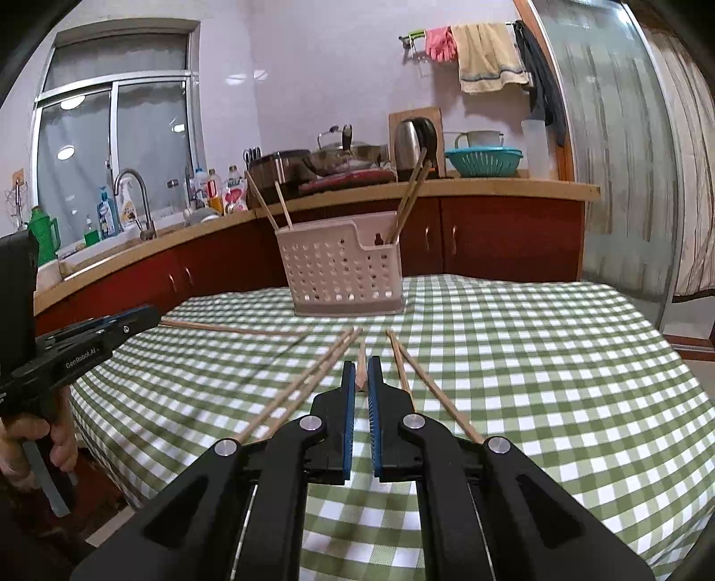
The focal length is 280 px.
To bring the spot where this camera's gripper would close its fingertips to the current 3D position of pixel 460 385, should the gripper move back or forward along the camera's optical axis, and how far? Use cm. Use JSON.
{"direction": "forward", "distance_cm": 11.8}

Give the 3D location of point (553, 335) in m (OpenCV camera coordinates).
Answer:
(0.246, 0.044, 0.283)

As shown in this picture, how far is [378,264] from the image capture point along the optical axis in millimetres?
381

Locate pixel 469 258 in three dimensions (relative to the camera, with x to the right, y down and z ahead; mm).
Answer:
(278, -108, 653)

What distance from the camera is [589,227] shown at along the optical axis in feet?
3.145

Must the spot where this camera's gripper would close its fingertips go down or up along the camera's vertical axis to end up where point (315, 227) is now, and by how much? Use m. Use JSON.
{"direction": "up", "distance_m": 0.141}

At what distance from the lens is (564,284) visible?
407 millimetres

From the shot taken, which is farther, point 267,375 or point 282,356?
point 282,356

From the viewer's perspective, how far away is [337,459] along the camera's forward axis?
0.213 feet

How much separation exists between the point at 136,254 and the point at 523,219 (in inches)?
41.36

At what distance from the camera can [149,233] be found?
3.132 ft

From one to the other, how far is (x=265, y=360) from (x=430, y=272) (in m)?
0.523

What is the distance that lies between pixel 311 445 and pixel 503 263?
2.184ft

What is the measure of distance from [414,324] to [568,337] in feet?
0.705

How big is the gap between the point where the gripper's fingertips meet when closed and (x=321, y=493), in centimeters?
11.2

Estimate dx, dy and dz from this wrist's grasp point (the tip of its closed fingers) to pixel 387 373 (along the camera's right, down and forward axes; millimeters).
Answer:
(28, 41, 157)

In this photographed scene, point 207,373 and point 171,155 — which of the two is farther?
point 171,155

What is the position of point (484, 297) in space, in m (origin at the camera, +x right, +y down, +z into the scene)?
(0.201, -0.007, 0.411)

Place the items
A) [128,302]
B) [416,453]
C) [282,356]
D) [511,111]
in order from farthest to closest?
[511,111] > [128,302] > [282,356] > [416,453]

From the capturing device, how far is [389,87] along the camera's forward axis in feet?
3.310

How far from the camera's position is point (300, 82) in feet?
3.946

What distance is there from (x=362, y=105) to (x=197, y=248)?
1025mm

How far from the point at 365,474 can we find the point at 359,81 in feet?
4.983

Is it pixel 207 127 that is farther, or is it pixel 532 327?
pixel 207 127

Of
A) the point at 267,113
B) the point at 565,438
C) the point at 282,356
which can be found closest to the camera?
the point at 565,438

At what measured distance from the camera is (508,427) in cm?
18.6

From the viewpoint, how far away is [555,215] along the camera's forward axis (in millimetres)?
486
